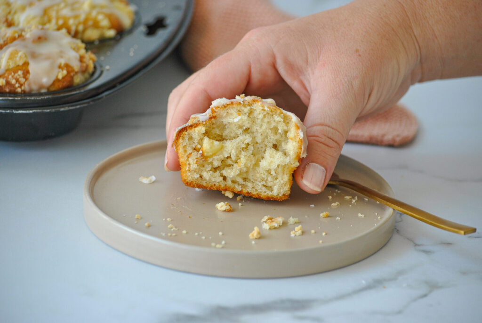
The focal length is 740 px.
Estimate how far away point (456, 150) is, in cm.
52.1
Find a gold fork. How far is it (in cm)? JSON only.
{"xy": [403, 207], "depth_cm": 37.6}
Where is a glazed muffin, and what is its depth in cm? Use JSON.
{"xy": [242, 147], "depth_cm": 39.4}
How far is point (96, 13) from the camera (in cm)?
55.1
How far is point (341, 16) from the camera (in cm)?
44.3
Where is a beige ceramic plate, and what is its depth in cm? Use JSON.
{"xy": [236, 225], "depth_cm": 37.3}
